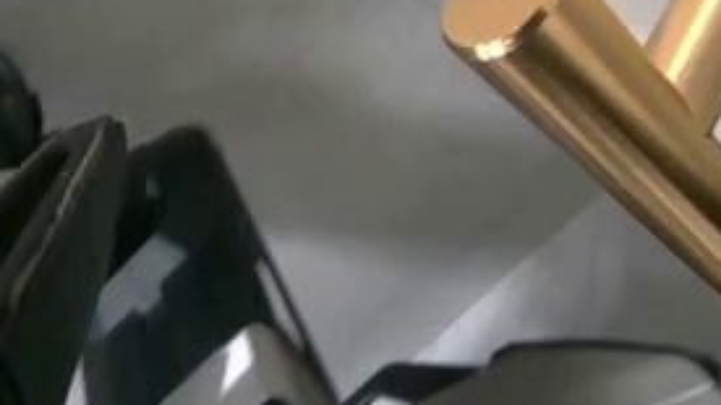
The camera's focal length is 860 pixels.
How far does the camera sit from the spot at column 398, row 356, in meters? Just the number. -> 0.972
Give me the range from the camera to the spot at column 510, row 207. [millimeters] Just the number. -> 857
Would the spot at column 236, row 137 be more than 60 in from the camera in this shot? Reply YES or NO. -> NO
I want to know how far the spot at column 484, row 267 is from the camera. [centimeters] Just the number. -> 90.4
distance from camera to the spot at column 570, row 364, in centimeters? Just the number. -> 56.5
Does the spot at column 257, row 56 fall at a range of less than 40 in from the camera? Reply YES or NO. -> YES
